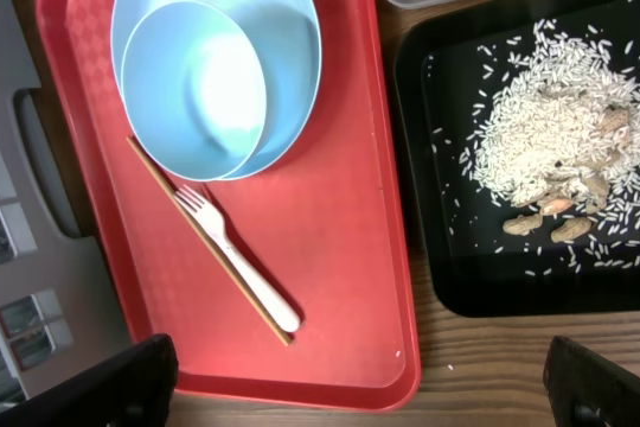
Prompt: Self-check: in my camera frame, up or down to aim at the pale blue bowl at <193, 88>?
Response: up

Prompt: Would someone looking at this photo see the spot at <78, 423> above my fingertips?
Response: no

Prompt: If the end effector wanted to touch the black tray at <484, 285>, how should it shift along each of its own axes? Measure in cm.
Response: 9.0 cm right, 9.5 cm down, 16.4 cm forward

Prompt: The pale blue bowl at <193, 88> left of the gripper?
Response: yes

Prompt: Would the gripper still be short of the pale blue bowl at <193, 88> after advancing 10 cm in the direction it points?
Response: yes

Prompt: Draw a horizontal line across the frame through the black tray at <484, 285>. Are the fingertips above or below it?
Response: below

